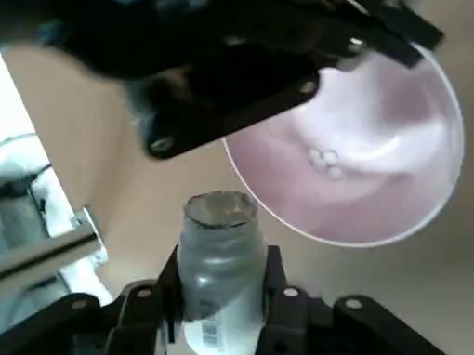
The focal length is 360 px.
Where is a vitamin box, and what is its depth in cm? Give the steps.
Location: (217, 277)
Endpoints: (179, 276), (264, 276)
Apparent size = 264 - 179 = 85 px
True size ~ 2.9 cm
Depth = focal length * true size / apparent size = 360 * 2.9 / 85 = 12.3 cm
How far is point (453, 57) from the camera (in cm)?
27.3
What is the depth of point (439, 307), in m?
0.303
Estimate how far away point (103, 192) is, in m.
0.469
